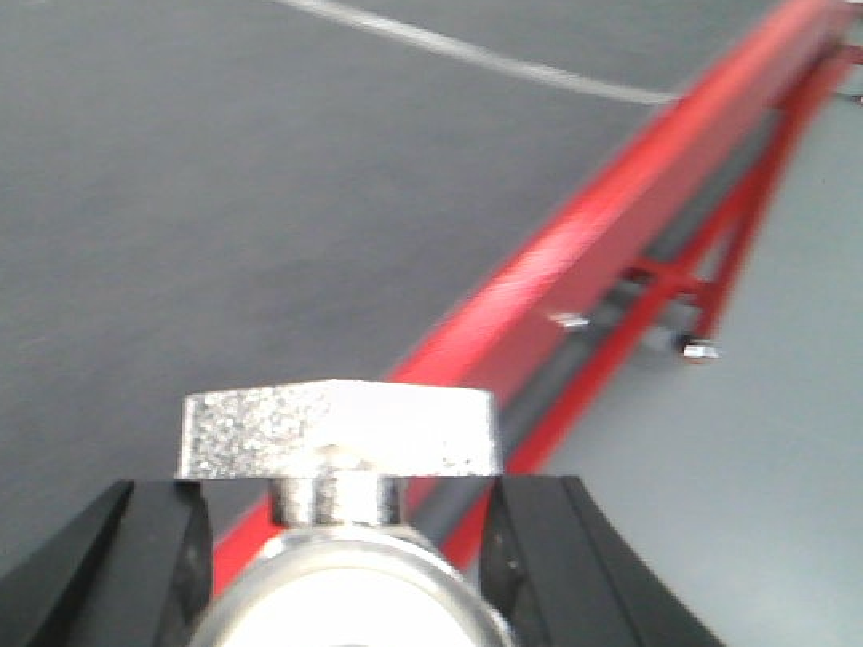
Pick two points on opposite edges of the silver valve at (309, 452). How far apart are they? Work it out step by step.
Actual span: about 4.6 cm
Opposite edges: (179, 455), (495, 450)
Span in pixels = sqrt((495 - 179)^2 + (455 - 450)^2) = 316 px
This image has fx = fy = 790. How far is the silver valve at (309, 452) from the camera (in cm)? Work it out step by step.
Depth = focal length * actual span / span in pixels = 790 * 4.6 / 316 = 11.5 cm
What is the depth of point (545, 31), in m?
0.845
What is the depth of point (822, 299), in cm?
217.3
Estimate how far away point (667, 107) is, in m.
0.666
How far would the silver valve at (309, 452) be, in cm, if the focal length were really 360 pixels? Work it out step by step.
Depth = focal length * actual span / span in pixels = 360 * 4.6 / 316 = 5.2 cm
